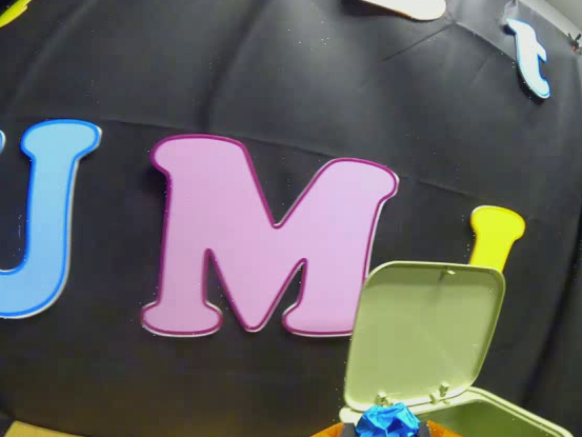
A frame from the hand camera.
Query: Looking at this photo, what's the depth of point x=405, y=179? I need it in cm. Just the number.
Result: 51.2
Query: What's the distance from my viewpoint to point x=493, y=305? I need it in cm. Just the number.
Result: 32.2
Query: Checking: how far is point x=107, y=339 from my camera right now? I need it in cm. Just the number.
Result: 41.0
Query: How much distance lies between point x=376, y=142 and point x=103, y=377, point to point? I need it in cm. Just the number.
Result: 59.0
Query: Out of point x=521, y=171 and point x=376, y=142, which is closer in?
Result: point x=376, y=142
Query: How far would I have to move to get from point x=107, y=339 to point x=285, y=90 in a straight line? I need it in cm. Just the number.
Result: 47.3
